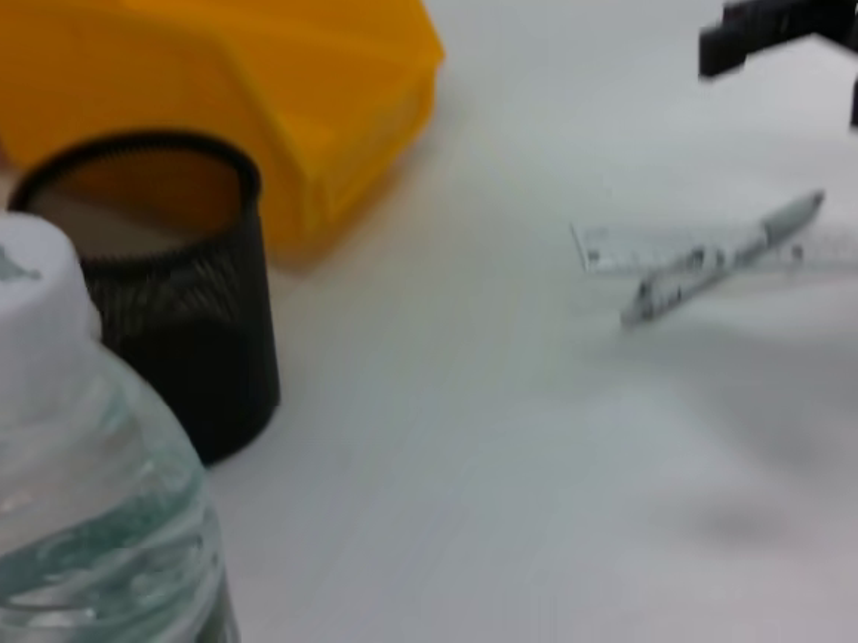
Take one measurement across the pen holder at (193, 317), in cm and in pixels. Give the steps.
Actual size: about 11.8 cm
Edge pixels: (99, 139), (279, 395)
Apparent size = sqrt((279 - 99)^2 + (395 - 139)^2) = 313 px
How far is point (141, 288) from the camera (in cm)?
28.0
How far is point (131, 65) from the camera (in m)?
0.396
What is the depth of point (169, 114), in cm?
40.4
